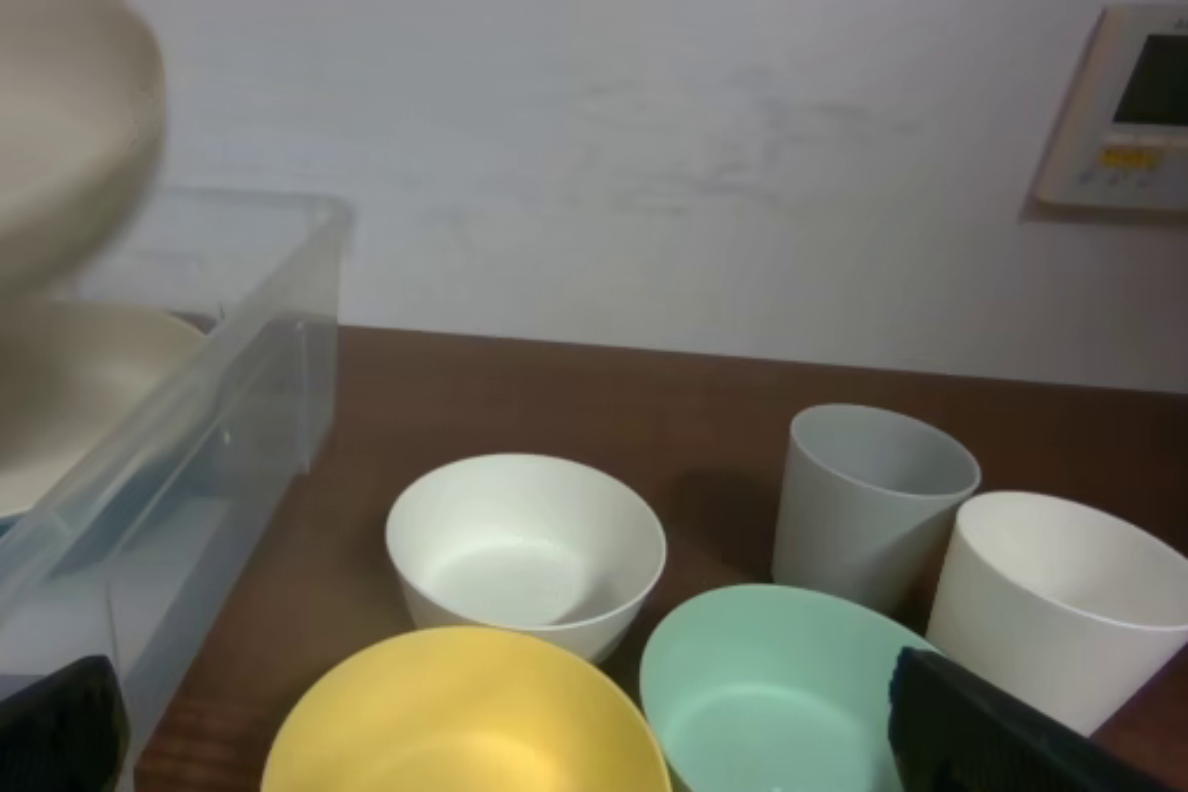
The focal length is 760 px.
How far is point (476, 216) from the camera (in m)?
0.58
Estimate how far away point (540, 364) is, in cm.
58.5
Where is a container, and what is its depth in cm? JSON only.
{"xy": [104, 582], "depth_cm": 21.4}
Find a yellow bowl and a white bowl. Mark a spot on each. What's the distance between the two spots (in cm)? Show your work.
Yellow bowl: pixel (462, 739), depth ≈ 27.9 cm
White bowl: pixel (526, 540), depth ≈ 38.0 cm
Gap across the image ≈ 6.4 cm
Depth gap = 38.0 - 27.9 = 10.1 cm
Straight-line distance = √(gap across the image² + depth gap²) = √(6.4² + 10.1²) = 12.0 cm
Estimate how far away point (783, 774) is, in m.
0.28
